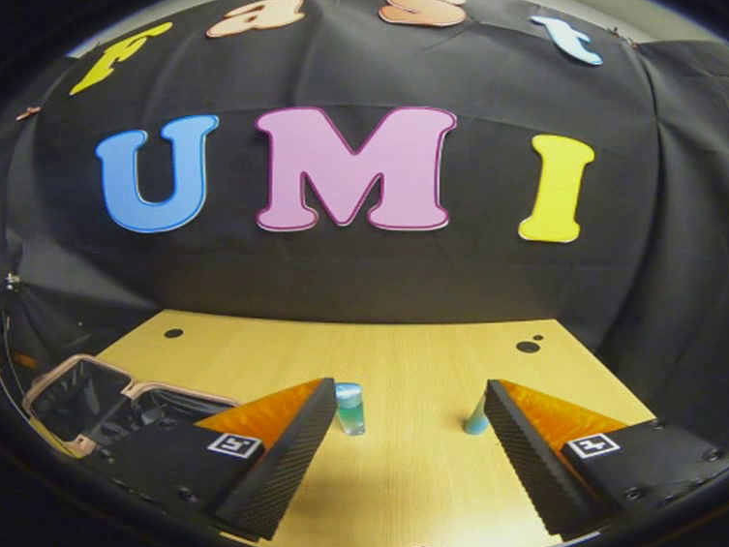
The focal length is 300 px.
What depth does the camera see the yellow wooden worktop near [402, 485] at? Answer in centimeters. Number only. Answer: 28.4
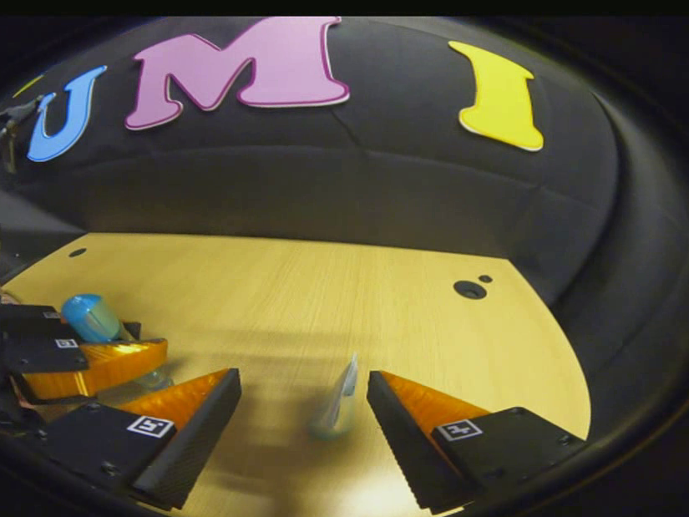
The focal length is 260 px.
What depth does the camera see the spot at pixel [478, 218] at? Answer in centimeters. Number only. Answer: 44.0
